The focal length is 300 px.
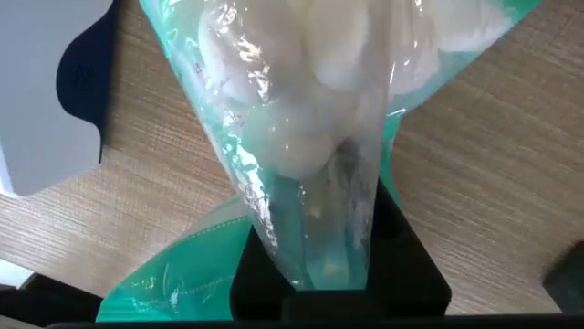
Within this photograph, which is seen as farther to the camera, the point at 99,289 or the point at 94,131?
the point at 99,289

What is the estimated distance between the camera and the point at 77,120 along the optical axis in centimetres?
12.9

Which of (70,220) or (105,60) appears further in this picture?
(70,220)

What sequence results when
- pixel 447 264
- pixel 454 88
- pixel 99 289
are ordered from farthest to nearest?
1. pixel 99 289
2. pixel 447 264
3. pixel 454 88

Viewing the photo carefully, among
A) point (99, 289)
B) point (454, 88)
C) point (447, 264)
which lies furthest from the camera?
point (99, 289)

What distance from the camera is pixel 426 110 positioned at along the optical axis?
0.405 feet

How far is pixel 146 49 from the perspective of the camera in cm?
12.7

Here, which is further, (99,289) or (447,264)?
(99,289)

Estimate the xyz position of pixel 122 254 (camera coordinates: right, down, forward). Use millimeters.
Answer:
(-108, 58, 190)

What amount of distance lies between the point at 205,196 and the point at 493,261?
5.99 inches

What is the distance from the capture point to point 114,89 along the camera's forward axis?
13.7 cm

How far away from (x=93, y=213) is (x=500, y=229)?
22.1 cm

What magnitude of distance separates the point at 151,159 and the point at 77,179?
0.171 ft

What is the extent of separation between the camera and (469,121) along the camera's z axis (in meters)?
0.123

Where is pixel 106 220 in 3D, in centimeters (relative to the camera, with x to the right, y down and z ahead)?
(-11.1, 3.4, 17.8)

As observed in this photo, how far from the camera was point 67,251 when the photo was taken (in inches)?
7.74

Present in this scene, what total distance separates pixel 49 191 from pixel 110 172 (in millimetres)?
48

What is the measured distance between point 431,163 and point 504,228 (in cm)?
5.1

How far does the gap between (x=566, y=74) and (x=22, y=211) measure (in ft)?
0.947

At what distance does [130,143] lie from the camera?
0.494ft

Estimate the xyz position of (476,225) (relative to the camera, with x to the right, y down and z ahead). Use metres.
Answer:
(0.090, 0.030, 0.143)

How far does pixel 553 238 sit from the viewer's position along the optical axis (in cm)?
14.1

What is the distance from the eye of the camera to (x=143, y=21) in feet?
0.406
